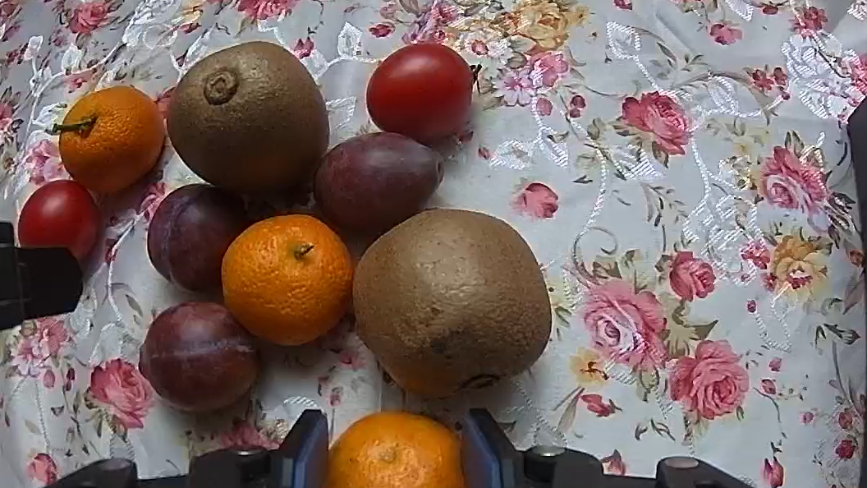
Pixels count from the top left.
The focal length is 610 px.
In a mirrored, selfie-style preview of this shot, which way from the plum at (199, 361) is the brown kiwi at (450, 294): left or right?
left
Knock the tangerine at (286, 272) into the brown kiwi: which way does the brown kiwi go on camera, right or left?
right
